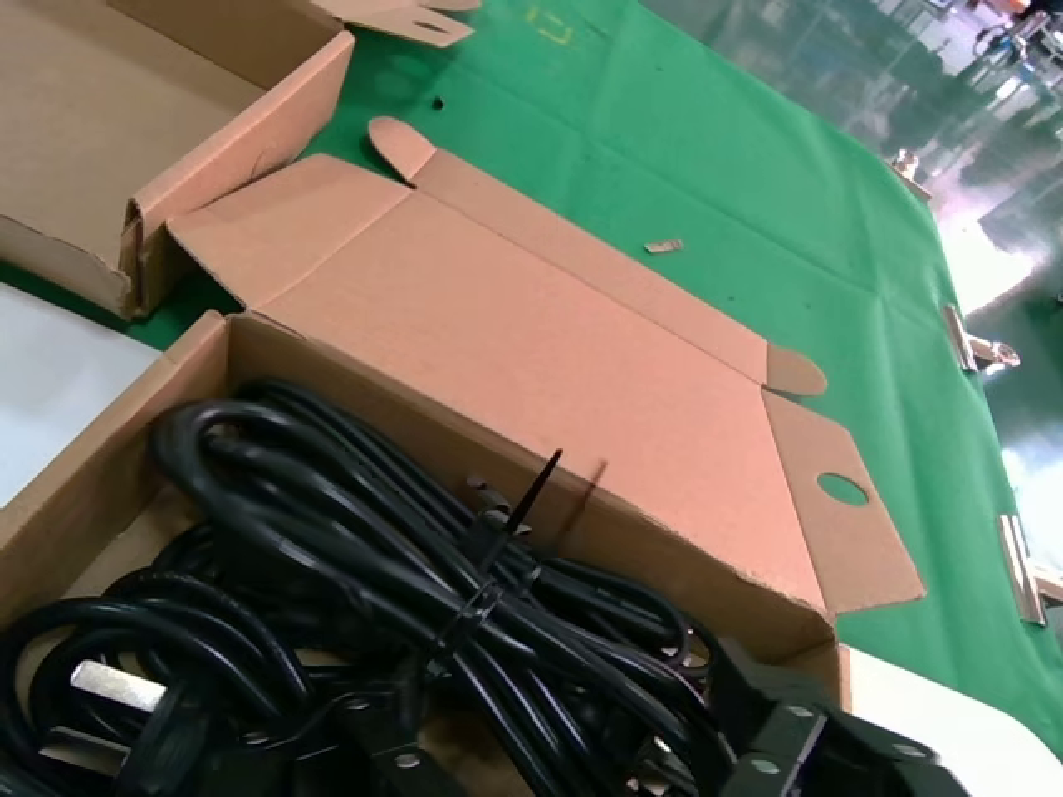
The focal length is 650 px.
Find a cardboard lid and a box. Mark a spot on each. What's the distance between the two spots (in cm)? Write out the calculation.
Cardboard lid: at (537, 347), depth ≈ 28.8 cm
Box: at (135, 120), depth ≈ 30.2 cm
Gap across the image ≈ 21.7 cm
Depth gap = 30.2 − 28.8 = 1.4 cm
Total distance = √(gap across the image² + depth gap²) = √(21.7² + 1.4²) = 21.7 cm
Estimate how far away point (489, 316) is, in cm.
28.8
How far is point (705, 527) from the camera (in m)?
0.245
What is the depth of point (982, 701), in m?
0.335
